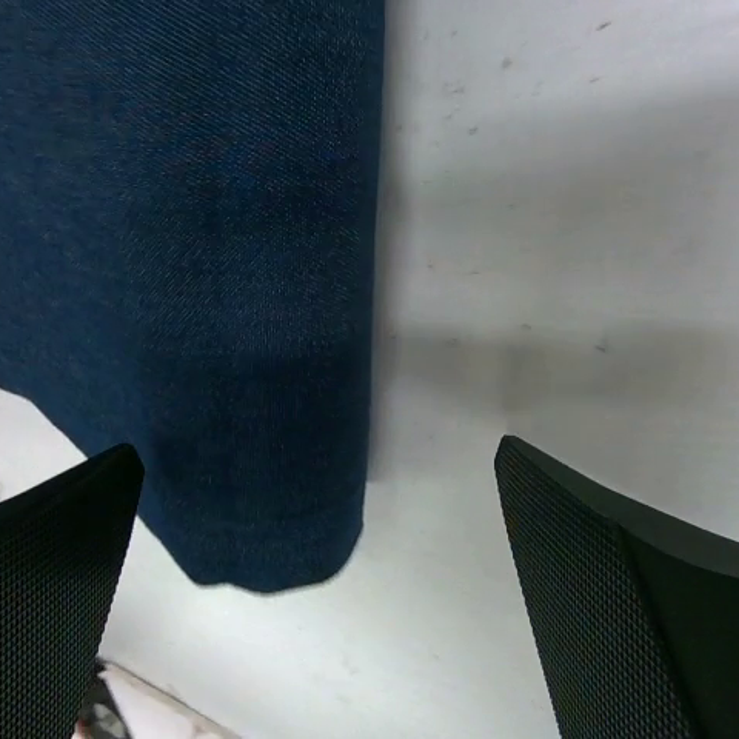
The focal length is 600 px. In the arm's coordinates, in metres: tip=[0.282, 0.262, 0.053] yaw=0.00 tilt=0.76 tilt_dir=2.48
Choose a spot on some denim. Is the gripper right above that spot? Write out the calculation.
Denim: at (110, 200)
Where the gripper would land: (335, 443)
Gap right in the picture: about -0.049 m
Gap up in the picture: about 0.059 m
Picture right, in the arm's axes = (cos(yaw), sin(yaw)) = (cos(0.00), sin(0.00)) = (1.000, 0.000)
Picture up, in the arm's axes = (-sin(yaw), cos(yaw)) = (0.000, 1.000)
Move = gap right * picture right + gap up * picture up = -0.049 * (1.000, 0.000) + 0.059 * (0.000, 1.000) = (-0.049, 0.059) m
Goal = tip + move = (0.282, 0.262) + (-0.049, 0.059) = (0.233, 0.321) m
Length of the move = sqrt((-0.049)^2 + 0.059^2) = 0.077 m
Lined up (within 0.02 m)? 0.077 >= 0.02, so no
